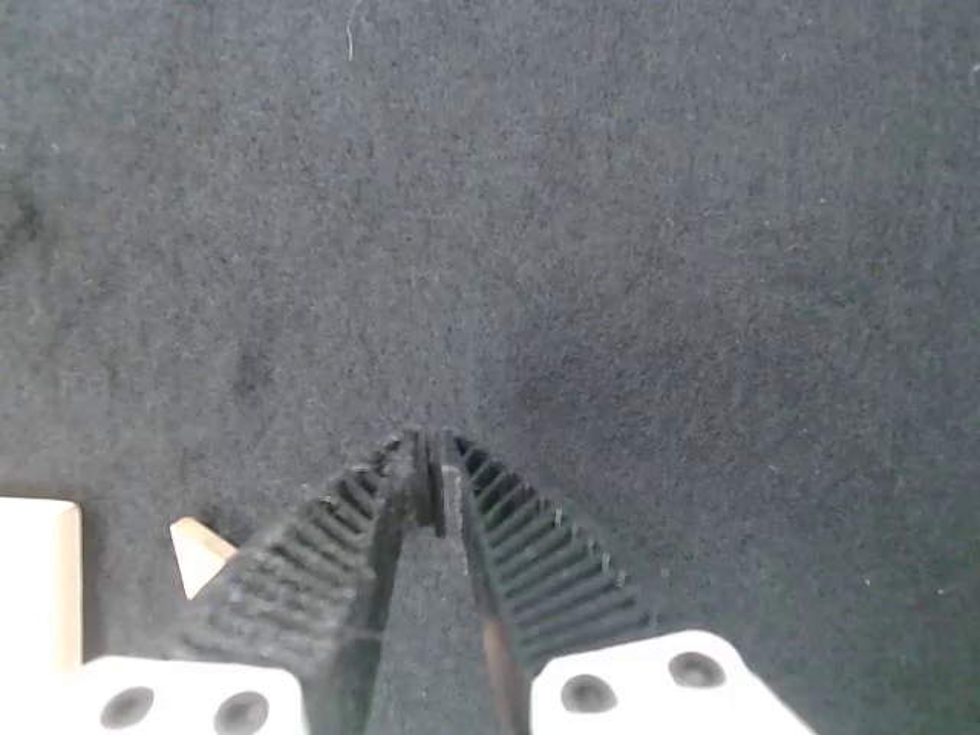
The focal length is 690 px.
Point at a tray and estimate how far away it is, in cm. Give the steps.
Position in the image: (37, 582)
Edge pixels: (41, 499), (41, 674)
Size in pixels = 674 − 499 = 175 px
Actual size ≈ 3.8 cm
Distance from the camera = focal length × actual size ÷ size in pixels = 690 × 3.8 ÷ 175 = 15.0 cm
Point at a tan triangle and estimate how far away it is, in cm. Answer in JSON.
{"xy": [198, 550], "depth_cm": 14.3}
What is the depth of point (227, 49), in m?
0.143
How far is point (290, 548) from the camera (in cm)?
9.5
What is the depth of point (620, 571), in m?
0.092
